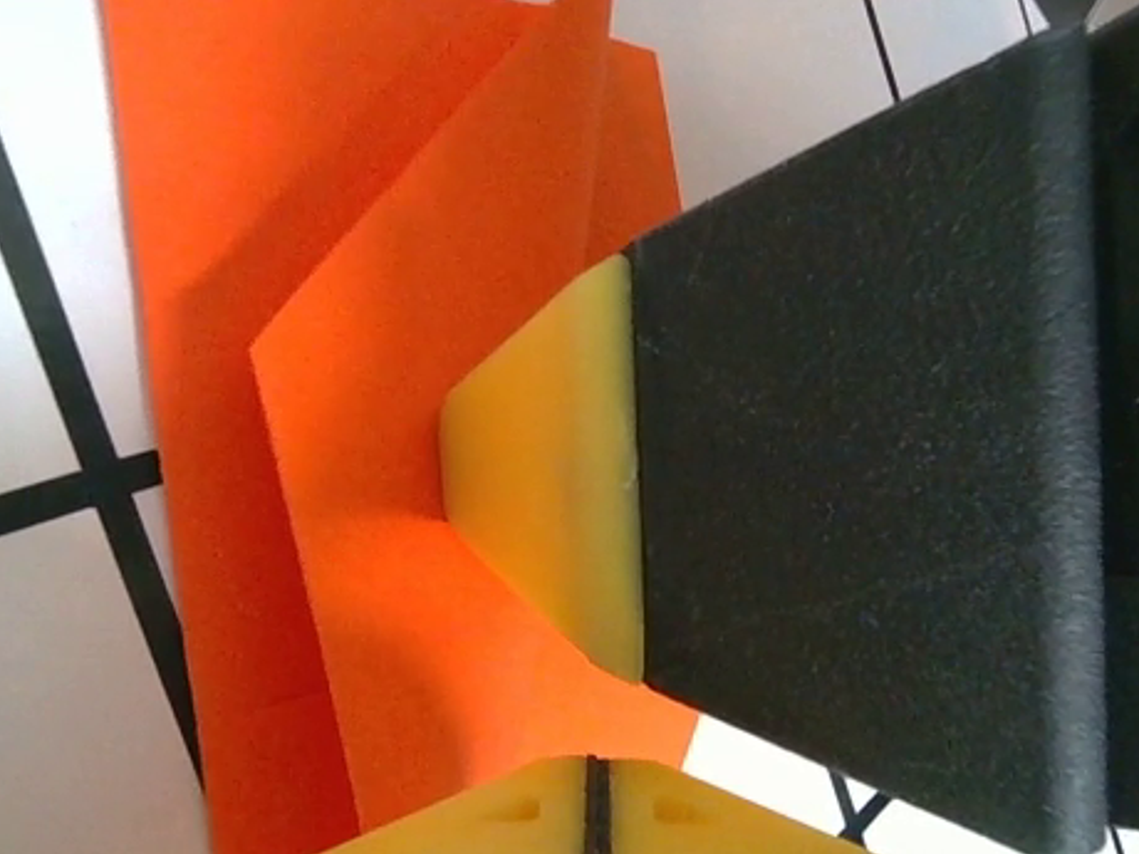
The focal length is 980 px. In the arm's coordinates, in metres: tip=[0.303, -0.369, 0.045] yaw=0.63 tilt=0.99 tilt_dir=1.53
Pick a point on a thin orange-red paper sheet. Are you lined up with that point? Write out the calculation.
Thin orange-red paper sheet: at (377, 157)
Going straight down, the gripper lands at: (599, 805)
Gap right in the picture ≈ -0.008 m
Gap up in the picture ≈ 0.080 m
Picture right, in the arm's axes = (cos(yaw), sin(yaw)) = (cos(0.63), sin(0.63)) = (0.808, 0.589)
Picture up, in the arm's axes = (-sin(yaw), cos(yaw)) = (-0.589, 0.808)
Move = gap right * picture right + gap up * picture up = -0.008 * (0.808, 0.589) + 0.080 * (-0.589, 0.808) = (-0.054, 0.060) m
Goal = tip + move = (0.303, -0.369) + (-0.054, 0.060) = (0.249, -0.309) m
Distance to move = sqrt((-0.054)^2 + 0.060^2) = 0.081 m
Lined up (within 0.02 m)? 0.081 >= 0.02, so no
